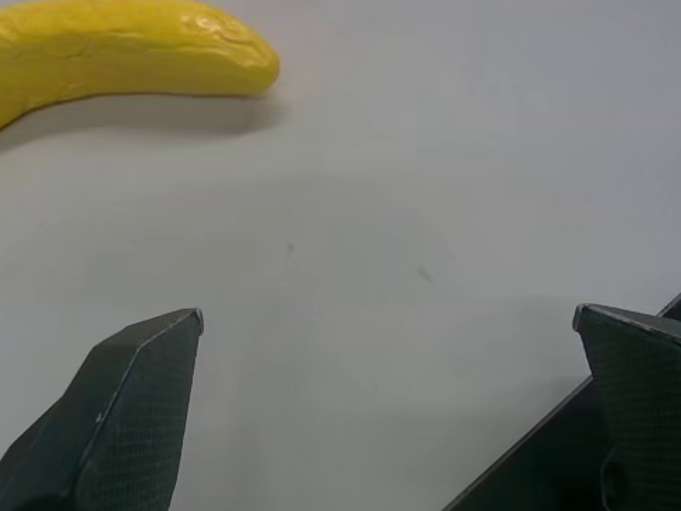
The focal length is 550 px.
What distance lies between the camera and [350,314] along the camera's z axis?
0.419ft

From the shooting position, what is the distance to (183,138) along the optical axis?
171 millimetres

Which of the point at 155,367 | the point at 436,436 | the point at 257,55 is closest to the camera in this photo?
the point at 155,367

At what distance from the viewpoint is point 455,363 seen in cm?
11.6

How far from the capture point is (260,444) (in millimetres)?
110

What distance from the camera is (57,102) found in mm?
185

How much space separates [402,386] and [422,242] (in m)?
0.037

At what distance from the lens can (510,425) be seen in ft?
0.360

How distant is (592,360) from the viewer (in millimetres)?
97

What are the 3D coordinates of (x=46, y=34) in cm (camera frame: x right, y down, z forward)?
(-8.6, -6.5, 16.1)

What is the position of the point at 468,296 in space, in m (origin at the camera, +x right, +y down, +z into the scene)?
(0.028, 0.009, 0.124)

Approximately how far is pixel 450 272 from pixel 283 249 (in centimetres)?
4.3

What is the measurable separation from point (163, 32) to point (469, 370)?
12.4 cm

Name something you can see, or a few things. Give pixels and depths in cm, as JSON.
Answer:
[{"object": "banana", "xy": [49, 66], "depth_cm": 16.8}]

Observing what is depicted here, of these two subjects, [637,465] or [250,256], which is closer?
[637,465]

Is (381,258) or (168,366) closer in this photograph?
(168,366)

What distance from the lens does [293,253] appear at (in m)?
0.141
